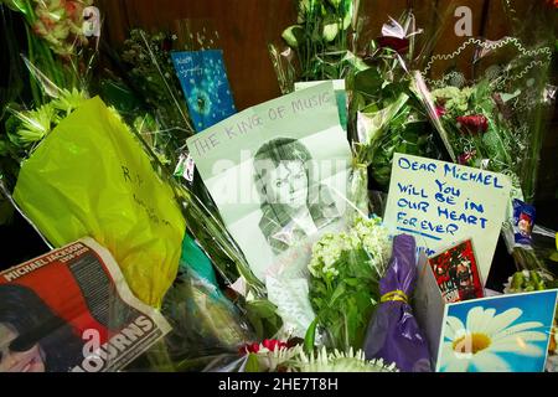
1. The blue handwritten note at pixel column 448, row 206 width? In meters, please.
The blue handwritten note at pixel column 448, row 206 is approximately 0.22 metres in width.
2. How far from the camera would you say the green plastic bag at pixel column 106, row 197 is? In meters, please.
Relative to the camera, the green plastic bag at pixel column 106, row 197 sits at a depth of 1.21 metres.
